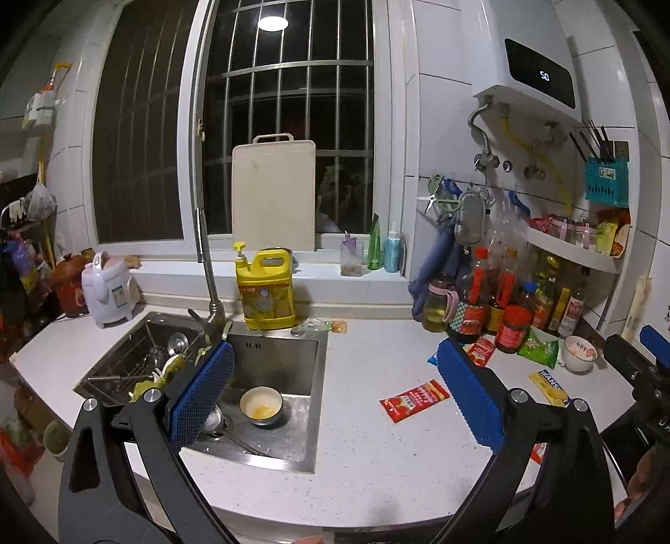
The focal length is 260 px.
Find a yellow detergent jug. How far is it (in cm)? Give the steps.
Position in the image: (266, 293)
Edges: (237, 287), (291, 283)
Size in pixels = √((291 − 237)² + (287 − 283)²) = 54 px
Real size ≈ 14.0 cm
Depth = focal length × real size ÷ size in pixels = 260 × 14.0 ÷ 54 = 67.4 cm
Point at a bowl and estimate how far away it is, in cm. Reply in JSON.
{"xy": [261, 406], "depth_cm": 63.4}
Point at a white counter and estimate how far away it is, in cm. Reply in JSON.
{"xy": [377, 452], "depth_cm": 34.6}
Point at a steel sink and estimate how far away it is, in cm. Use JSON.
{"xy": [293, 356], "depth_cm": 67.0}
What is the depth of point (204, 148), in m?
0.850
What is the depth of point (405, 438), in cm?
36.8
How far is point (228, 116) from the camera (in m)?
0.811
